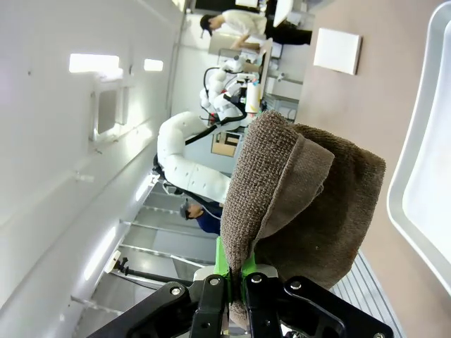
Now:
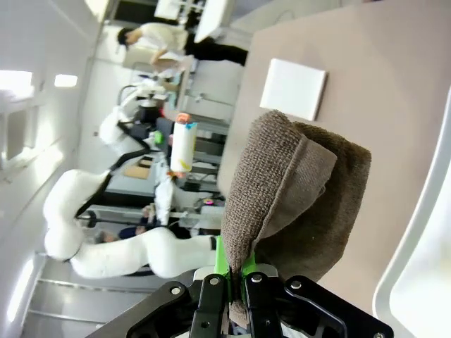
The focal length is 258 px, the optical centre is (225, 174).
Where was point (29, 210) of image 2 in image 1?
[118, 181]
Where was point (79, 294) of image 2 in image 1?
[158, 261]
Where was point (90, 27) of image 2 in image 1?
[172, 15]
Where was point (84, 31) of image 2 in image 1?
[168, 19]
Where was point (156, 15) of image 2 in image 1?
[237, 3]
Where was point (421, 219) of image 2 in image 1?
[417, 128]
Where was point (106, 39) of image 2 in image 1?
[190, 27]
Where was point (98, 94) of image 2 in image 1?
[185, 78]
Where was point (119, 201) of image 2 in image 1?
hidden
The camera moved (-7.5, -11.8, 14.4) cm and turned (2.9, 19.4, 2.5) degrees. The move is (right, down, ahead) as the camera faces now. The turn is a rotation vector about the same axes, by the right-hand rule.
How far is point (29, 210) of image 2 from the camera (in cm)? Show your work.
Match in image 1: (118, 181)
Lens distortion: too large to triangulate
Estimated depth ≈ 261.4 cm
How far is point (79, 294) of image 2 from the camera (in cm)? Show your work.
Match in image 1: (158, 261)
Lens distortion: too large to triangulate
Estimated depth ≈ 287.0 cm
